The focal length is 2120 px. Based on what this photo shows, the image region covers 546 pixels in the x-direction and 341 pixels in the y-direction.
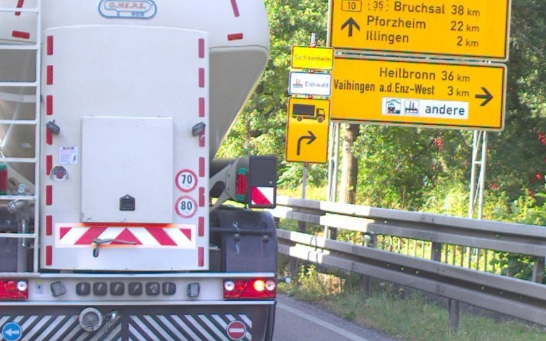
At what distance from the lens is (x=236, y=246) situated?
18.0m

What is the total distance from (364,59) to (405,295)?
28.7 feet

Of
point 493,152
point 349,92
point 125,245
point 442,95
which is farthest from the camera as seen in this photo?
point 493,152

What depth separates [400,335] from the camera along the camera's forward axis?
20.1 m

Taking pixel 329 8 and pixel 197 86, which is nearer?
pixel 197 86

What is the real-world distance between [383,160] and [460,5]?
46.0ft

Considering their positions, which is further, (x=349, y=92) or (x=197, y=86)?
(x=349, y=92)

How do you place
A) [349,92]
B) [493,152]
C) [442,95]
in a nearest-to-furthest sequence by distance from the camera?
[349,92]
[442,95]
[493,152]

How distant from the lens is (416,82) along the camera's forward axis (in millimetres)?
31560

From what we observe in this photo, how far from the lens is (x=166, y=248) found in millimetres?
16715

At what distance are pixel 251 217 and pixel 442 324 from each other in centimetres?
370

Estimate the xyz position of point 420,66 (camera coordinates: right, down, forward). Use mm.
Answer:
(2197, -1542, 31626)

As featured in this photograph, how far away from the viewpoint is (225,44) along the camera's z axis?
17.2 m

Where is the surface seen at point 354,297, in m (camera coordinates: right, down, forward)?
(0.93, 1.44, 24.20)

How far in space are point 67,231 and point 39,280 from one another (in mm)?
448

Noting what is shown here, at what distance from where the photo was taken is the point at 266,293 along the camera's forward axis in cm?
1676

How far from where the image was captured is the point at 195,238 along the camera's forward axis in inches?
660

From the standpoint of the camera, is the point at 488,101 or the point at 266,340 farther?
the point at 488,101

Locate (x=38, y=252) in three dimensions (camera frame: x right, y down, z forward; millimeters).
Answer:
(-1852, 645, 16774)

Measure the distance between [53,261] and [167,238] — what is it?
35.9 inches

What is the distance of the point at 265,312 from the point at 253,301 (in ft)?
0.47

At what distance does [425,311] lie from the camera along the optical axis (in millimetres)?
21883

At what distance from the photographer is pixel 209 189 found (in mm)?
16862
